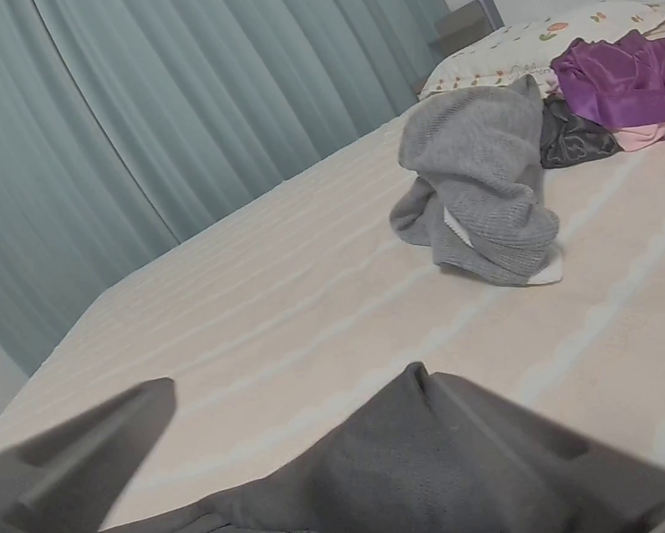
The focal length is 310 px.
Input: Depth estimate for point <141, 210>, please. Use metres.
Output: about 1.290 m
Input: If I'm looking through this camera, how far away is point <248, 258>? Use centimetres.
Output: about 58.0 cm
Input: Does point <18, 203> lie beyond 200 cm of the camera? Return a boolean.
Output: false
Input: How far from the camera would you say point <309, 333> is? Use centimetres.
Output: about 30.8 cm
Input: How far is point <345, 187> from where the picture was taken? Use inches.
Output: about 25.4 in
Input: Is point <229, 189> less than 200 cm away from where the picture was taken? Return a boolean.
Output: true
